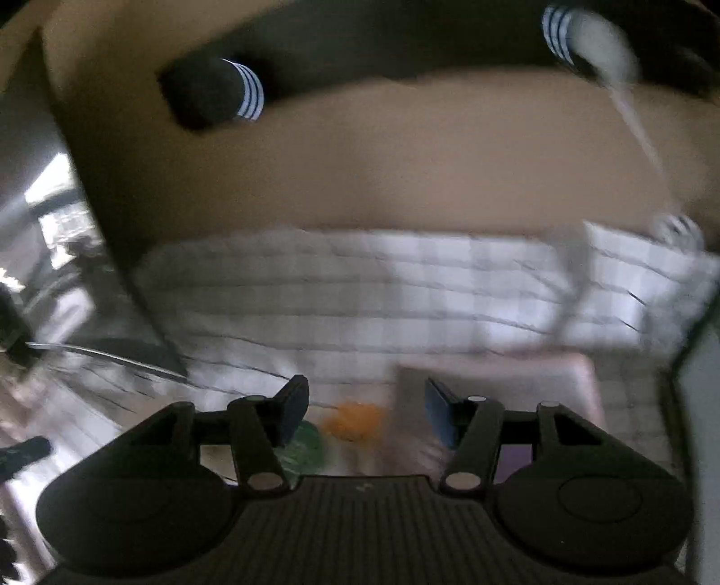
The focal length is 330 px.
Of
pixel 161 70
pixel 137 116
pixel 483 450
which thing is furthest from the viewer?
pixel 137 116

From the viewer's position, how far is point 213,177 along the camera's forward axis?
30.5cm

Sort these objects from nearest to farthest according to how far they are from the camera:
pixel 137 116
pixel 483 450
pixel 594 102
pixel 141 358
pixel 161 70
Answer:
1. pixel 483 450
2. pixel 594 102
3. pixel 161 70
4. pixel 137 116
5. pixel 141 358

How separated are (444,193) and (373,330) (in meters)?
0.166

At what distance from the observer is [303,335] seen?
1.215 ft

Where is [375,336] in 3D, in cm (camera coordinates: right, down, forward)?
(2.3, 3.4, 36.2)

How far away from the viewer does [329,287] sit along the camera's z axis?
362 millimetres

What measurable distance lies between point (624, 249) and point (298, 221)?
0.312 meters

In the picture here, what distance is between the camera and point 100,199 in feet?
1.155

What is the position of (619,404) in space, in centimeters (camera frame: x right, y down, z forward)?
(29.2, 11.0, 26.8)

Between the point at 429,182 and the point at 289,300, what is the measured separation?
7.84 inches

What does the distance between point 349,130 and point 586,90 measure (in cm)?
19.1

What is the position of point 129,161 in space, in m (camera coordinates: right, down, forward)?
(-0.266, -0.169, 0.302)

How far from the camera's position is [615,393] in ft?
0.912

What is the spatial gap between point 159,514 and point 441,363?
295 millimetres

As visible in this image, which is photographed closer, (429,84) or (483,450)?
(483,450)

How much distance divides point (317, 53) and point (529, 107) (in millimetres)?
157

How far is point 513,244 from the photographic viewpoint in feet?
0.799

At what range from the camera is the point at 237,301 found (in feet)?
1.261

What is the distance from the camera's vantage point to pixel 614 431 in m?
0.253

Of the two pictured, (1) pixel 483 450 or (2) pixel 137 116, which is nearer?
(1) pixel 483 450

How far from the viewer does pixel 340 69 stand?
195 millimetres
